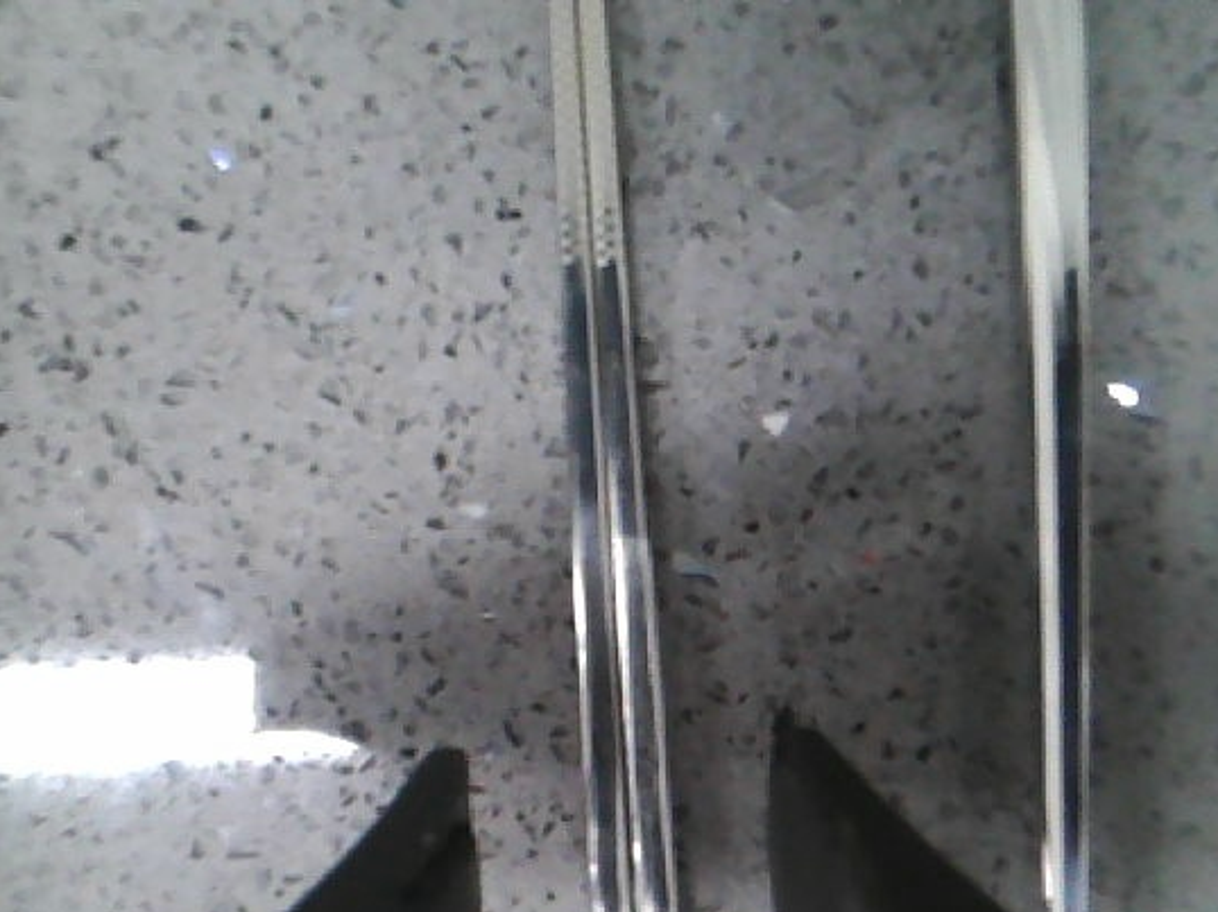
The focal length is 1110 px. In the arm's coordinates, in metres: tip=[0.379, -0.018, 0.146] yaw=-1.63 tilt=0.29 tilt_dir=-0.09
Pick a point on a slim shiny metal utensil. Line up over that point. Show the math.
Slim shiny metal utensil: at (1051, 89)
Spot straight below the gripper: (627, 736)
Error right in the picture: about 0.056 m
Error up in the picture: about 0.083 m
Picture right, in the arm's axes = (cos(yaw), sin(yaw)) = (cos(-1.63), sin(-1.63)) = (-0.059, -0.998)
Picture up, in the arm's axes = (-sin(yaw), cos(yaw)) = (0.998, -0.059)
Move = error right * picture right + error up * picture up = 0.056 * (-0.059, -0.998) + 0.083 * (0.998, -0.059) = (0.080, -0.061) m
Goal = tip + move = (0.379, -0.018) + (0.080, -0.061) = (0.459, -0.079) m
Length of the move = sqrt(0.080^2 + (-0.061)^2) = 0.101 m
Already lined up (within 0.02 m)? 0.101 >= 0.02, so no
